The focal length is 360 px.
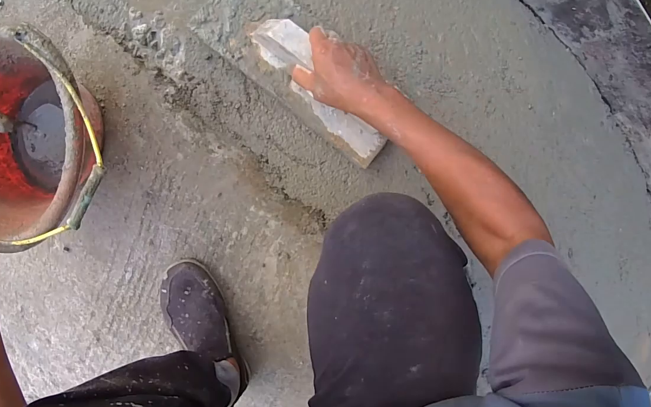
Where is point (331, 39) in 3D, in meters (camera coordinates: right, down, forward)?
(0.013, -0.204, 0.422)

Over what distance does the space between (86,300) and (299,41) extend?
0.555 metres

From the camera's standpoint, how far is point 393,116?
405 mm

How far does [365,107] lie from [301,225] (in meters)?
0.227

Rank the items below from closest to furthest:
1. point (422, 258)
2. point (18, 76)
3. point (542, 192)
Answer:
point (422, 258) → point (18, 76) → point (542, 192)

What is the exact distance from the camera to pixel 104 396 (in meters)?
0.253

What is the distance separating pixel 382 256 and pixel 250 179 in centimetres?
30.9

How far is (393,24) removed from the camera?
0.529m

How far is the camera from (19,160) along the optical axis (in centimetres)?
44.4

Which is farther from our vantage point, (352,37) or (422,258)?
(352,37)

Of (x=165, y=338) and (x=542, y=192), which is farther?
(x=542, y=192)

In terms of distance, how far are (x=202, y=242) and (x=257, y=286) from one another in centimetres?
11.4

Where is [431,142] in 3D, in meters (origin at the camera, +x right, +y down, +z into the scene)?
(0.121, -0.067, 0.393)

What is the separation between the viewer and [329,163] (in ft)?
1.818

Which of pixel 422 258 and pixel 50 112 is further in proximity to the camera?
pixel 50 112

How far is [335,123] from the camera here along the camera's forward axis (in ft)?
1.706

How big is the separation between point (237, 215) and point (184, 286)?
0.138 meters

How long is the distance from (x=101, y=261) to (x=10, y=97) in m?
0.320

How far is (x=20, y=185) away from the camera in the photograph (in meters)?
0.420

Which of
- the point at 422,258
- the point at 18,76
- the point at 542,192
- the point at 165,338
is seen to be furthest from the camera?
the point at 542,192

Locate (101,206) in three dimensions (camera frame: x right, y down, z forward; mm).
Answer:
(-353, 7, 495)

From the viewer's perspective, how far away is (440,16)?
1.769 ft

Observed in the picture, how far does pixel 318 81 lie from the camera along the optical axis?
1.412 ft
